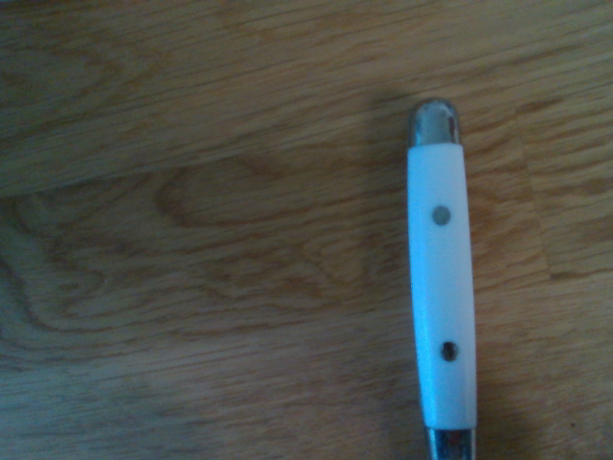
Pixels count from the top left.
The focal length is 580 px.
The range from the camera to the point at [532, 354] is 16.5 centimeters.
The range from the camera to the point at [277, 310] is 17.0 centimeters.
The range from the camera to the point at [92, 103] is 17.8 centimeters.
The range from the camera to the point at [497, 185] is 17.0 centimeters.
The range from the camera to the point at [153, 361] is 17.0 centimeters.
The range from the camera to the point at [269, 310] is 17.0 centimeters.
